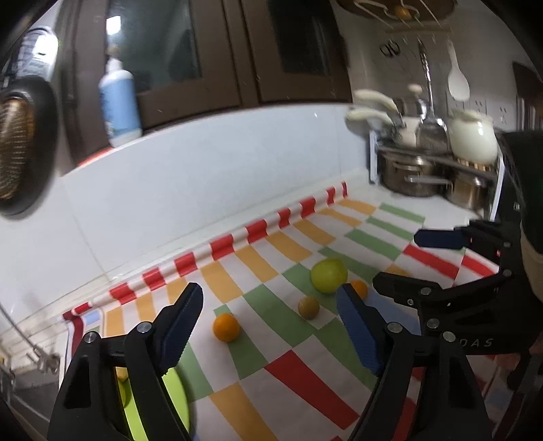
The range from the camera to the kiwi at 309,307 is 235 millimeters.
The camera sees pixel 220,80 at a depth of 341 millimeters.
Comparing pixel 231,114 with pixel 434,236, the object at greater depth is pixel 231,114.
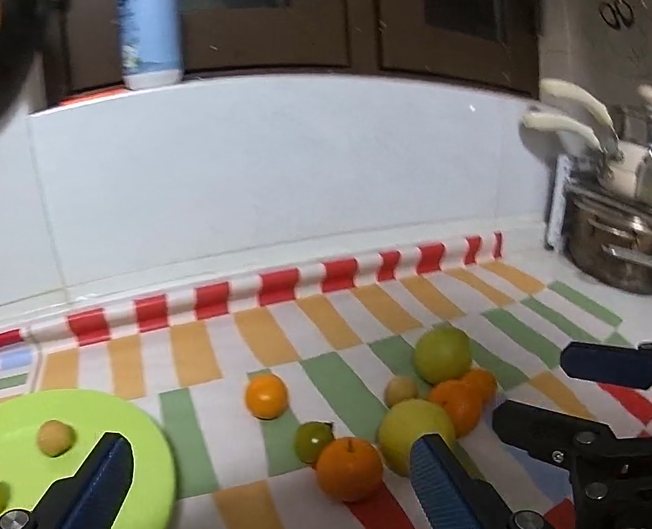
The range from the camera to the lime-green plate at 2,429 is 233 millimeters.
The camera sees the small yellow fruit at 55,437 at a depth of 226 millimeters.
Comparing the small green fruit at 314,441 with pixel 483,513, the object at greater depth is the small green fruit at 314,441.
